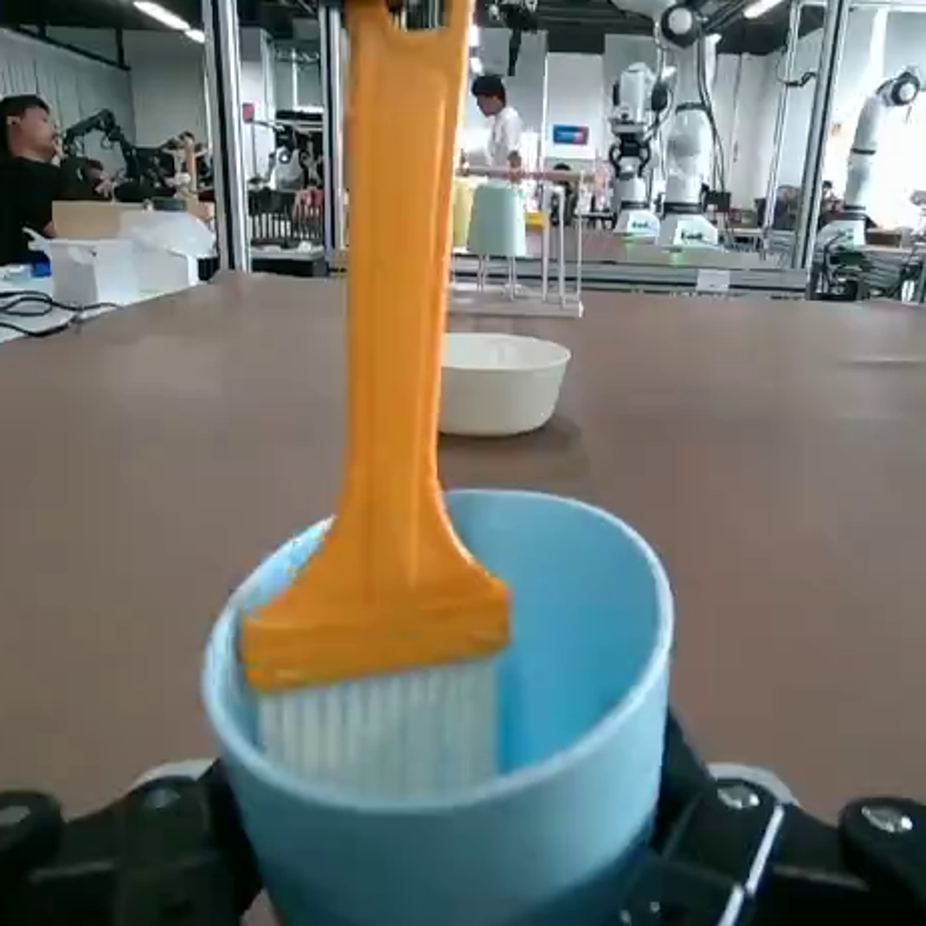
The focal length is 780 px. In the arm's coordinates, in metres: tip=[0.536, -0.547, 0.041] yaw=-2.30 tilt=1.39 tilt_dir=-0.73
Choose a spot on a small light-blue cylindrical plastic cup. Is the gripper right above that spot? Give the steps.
Small light-blue cylindrical plastic cup: at (478, 846)
Where the gripper would land: (479, 708)
Offset right in the picture ≈ 0.004 m
Offset up in the picture ≈ -0.066 m
Picture right, in the arm's axes = (cos(yaw), sin(yaw)) = (cos(-2.30), sin(-2.30)) = (-0.666, -0.746)
Picture up, in the arm's axes = (-sin(yaw), cos(yaw)) = (0.746, -0.666)
Move = offset right · picture right + offset up · picture up = 0.004 · (-0.666, -0.746) + (-0.066) · (0.746, -0.666) = (-0.052, 0.041) m
New position = tip + move = (0.536, -0.547) + (-0.052, 0.041) = (0.484, -0.506) m
Length of the move = √((-0.052)² + 0.041²) = 0.066 m
Lined up (within 0.02 m)? 0.066 ≥ 0.02, so no
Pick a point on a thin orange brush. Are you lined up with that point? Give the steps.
Thin orange brush: at (393, 347)
Where the gripper would land: (479, 708)
Offset right in the picture ≈ -0.010 m
Offset up in the picture ≈ -0.036 m (measured parallel to the ground, though from here the point appears above the landing spot)
Picture right, in the arm's axes = (cos(yaw), sin(yaw)) = (cos(-2.30), sin(-2.30)) = (-0.666, -0.746)
Picture up, in the arm's axes = (-sin(yaw), cos(yaw)) = (0.746, -0.666)
Move = offset right · picture right + offset up · picture up = -0.010 · (-0.666, -0.746) + (-0.036) · (0.746, -0.666) = (-0.020, 0.031) m
New position = tip + move = (0.536, -0.547) + (-0.020, 0.031) = (0.516, -0.516) m
Length of the move = √((-0.020)² + 0.031²) = 0.037 m
Lined up (within 0.02 m)? 0.037 ≥ 0.02, so no
